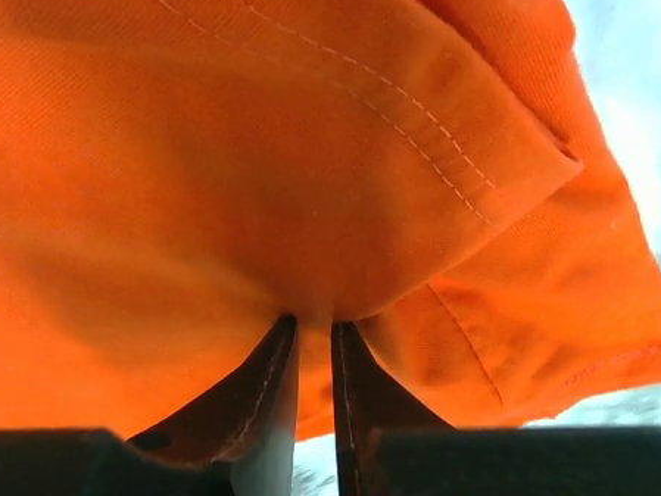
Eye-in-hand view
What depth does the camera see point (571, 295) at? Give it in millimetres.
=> I'd say 141 millimetres.
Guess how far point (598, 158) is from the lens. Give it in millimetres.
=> That's 117 millimetres.
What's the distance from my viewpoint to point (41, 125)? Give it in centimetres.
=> 10.6 centimetres from the camera.
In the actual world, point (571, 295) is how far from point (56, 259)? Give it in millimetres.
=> Approximately 121 millimetres.
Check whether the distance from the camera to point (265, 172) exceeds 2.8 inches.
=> Yes
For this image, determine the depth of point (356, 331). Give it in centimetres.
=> Looks like 13.1 centimetres.
